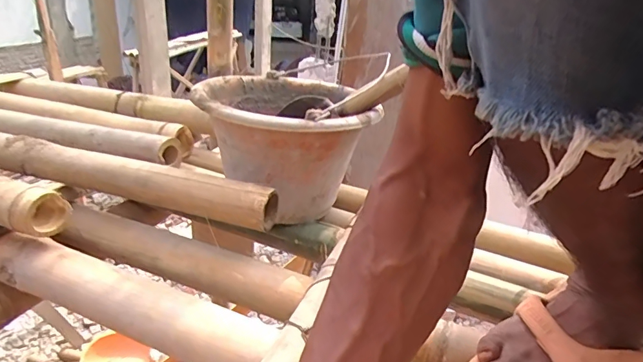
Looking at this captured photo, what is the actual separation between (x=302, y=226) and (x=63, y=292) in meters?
0.279

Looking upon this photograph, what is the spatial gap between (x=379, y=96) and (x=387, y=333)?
32.6 cm

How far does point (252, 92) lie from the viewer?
0.664 metres

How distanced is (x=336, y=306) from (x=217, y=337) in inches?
5.96

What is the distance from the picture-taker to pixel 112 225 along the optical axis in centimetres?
52.1

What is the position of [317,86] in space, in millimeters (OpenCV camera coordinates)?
(-6, -149, 676)

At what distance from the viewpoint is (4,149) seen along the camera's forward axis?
1.848 ft

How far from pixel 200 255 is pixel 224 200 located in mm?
73

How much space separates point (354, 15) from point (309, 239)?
2.010ft

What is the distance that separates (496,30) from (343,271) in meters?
0.202

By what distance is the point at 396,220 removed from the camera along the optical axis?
301 mm

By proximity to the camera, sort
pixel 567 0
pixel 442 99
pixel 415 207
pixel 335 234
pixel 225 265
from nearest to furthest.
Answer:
pixel 567 0, pixel 442 99, pixel 415 207, pixel 225 265, pixel 335 234

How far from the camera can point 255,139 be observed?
0.490m

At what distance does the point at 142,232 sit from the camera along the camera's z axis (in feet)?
1.708

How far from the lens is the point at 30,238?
47.5 cm

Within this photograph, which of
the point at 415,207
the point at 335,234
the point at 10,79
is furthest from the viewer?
the point at 10,79

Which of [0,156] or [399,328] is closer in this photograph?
[399,328]

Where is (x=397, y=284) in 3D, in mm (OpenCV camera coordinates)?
(51, 70, 287)

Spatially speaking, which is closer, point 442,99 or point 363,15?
point 442,99

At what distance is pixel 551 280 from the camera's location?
533mm

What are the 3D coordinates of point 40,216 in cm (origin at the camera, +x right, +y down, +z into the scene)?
(-30.6, 3.9, 46.6)

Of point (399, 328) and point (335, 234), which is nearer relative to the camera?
point (399, 328)

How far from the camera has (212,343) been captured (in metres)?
0.390
